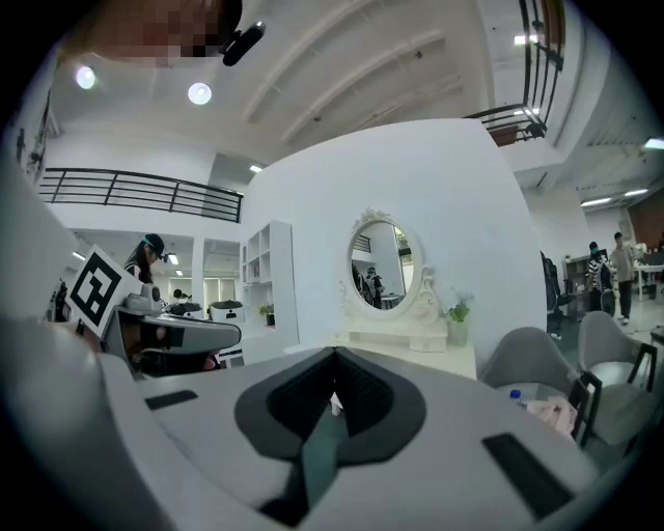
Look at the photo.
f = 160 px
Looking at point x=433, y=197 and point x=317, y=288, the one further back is point x=317, y=288.
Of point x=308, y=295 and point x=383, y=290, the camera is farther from point x=308, y=295.
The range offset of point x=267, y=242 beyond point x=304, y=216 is 23.2 cm.
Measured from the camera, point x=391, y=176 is 82.4 cm away.
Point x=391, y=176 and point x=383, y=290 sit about 67.8 cm from each other.
